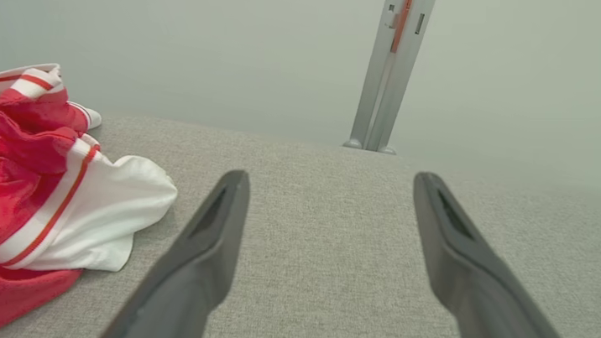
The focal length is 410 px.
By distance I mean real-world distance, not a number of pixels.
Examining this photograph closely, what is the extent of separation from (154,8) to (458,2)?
516mm

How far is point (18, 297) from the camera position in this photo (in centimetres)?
21.6

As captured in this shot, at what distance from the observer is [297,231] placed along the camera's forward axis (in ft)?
1.062

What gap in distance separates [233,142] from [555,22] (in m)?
0.636

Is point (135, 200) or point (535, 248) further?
point (535, 248)

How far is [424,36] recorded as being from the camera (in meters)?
0.715

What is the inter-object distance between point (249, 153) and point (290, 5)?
374 mm

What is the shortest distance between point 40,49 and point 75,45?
6.3 centimetres

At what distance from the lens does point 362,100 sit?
2.556ft

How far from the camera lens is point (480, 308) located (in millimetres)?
71

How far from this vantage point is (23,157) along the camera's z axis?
0.231m

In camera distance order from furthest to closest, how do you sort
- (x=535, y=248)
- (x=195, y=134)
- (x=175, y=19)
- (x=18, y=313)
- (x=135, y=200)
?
(x=175, y=19) → (x=195, y=134) → (x=535, y=248) → (x=135, y=200) → (x=18, y=313)

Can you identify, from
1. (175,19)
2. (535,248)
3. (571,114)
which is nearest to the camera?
(535,248)

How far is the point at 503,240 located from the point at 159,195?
29.3 cm

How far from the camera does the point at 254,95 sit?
0.768 m

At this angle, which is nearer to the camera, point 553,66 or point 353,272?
point 353,272

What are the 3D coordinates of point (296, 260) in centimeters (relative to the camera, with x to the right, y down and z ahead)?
(-0.3, 6.6, 29.8)

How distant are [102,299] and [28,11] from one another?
0.649 meters

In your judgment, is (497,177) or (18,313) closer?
(18,313)

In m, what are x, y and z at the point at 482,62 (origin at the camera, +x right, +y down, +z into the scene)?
(0.337, -0.199, 0.742)

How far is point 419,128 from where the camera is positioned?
0.807 meters

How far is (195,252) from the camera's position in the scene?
0.257 ft

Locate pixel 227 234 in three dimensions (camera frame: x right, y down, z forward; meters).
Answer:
(-0.015, 0.014, 0.086)
